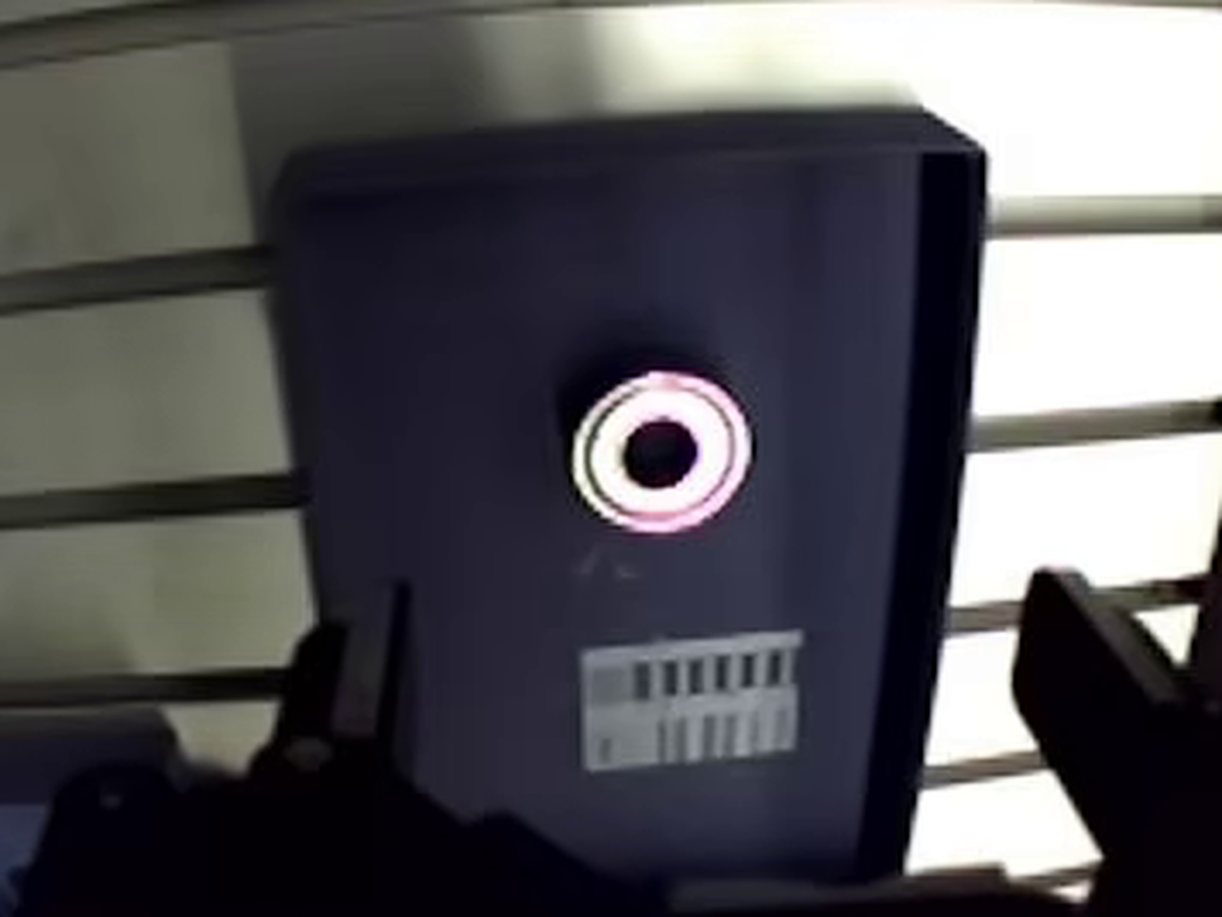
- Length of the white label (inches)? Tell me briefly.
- About 2.0 in.
